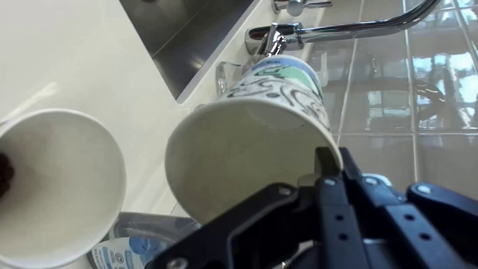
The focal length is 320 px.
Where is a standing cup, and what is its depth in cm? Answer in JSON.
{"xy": [75, 188], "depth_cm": 22.6}
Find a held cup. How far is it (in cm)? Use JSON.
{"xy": [279, 85], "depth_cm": 16.2}
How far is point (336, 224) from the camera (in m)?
0.09
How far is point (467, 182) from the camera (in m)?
0.37
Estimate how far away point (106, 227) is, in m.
0.21
